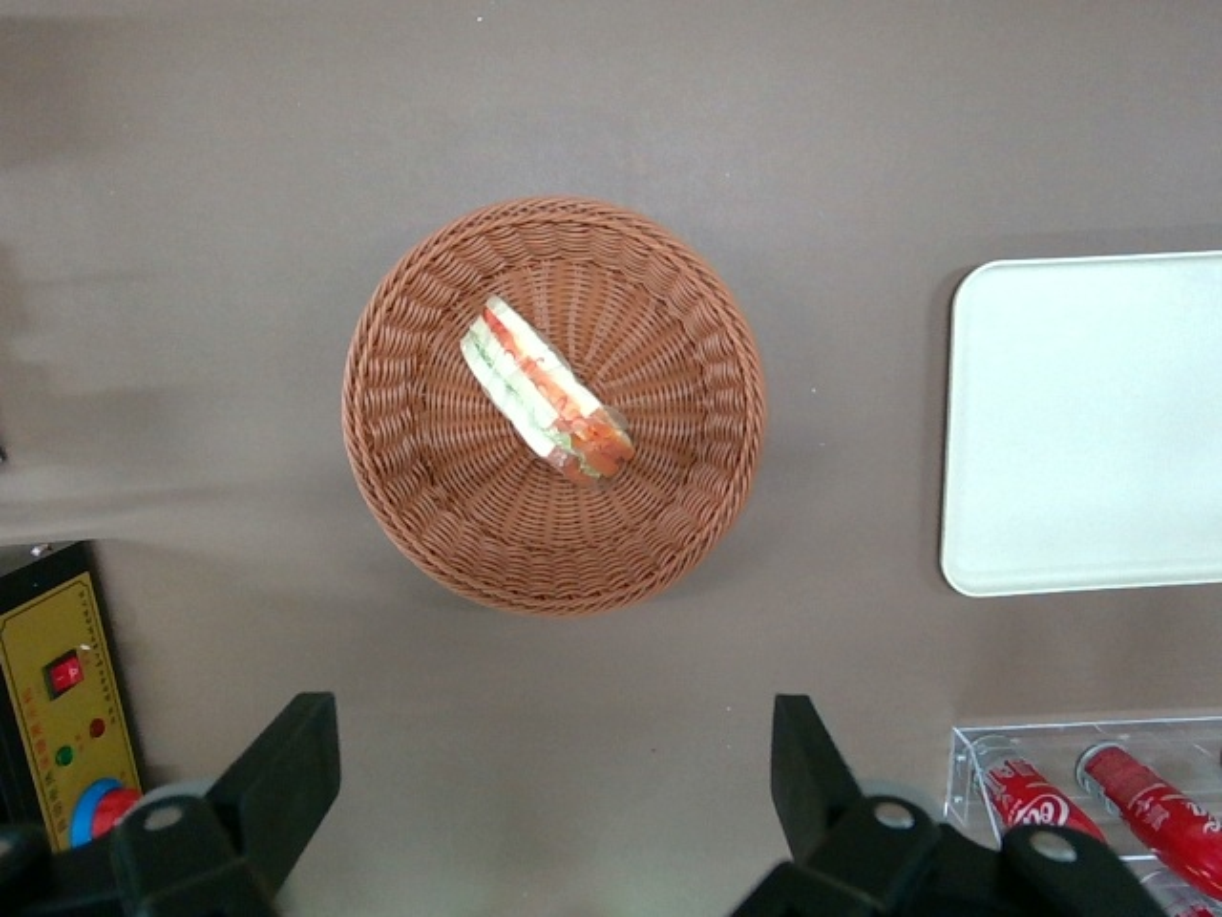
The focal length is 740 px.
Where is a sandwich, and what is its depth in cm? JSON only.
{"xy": [545, 388], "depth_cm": 45.9}
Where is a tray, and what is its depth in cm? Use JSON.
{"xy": [1089, 423], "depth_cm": 58.0}
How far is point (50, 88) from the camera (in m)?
0.510
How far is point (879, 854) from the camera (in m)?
0.096
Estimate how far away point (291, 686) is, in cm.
60.8
